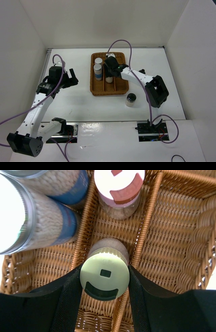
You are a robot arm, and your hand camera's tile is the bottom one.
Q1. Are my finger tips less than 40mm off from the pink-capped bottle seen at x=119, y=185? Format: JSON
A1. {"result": false}

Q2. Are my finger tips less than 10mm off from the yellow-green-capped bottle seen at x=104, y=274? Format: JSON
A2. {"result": false}

